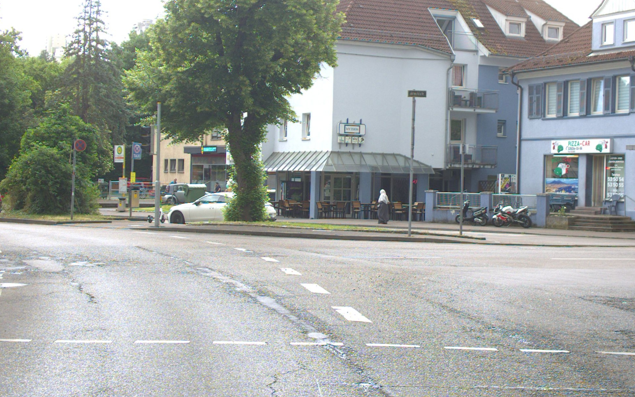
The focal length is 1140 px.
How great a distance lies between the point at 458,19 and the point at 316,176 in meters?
11.6

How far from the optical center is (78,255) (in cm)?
2199

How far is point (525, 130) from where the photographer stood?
61601 mm

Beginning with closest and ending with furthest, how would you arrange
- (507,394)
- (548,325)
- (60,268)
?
1. (507,394)
2. (548,325)
3. (60,268)

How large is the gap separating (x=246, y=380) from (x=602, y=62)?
43.4m

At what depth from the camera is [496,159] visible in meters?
60.8

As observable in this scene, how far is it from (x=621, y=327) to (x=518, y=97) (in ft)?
162

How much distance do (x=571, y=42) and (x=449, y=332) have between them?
44687 millimetres

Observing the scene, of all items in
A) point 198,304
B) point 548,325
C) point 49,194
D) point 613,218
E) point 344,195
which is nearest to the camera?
point 548,325

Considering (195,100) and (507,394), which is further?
(195,100)

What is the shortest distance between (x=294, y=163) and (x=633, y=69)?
1885 centimetres

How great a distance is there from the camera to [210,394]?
8013 millimetres

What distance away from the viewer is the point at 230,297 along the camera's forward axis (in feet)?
48.2

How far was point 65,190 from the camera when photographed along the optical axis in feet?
145

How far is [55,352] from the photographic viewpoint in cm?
984

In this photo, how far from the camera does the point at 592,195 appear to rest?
50732 mm

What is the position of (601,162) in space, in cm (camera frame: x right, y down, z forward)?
(1254, -157, 5054)

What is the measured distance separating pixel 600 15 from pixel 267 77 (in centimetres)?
1964

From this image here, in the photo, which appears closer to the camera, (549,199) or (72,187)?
(72,187)

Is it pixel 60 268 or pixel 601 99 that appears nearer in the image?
pixel 60 268

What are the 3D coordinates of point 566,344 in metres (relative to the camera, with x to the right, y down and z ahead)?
(2.45, 1.42, 11.22)

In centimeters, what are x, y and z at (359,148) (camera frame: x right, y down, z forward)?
(207, -245, 5681)

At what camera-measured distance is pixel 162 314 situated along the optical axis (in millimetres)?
12628
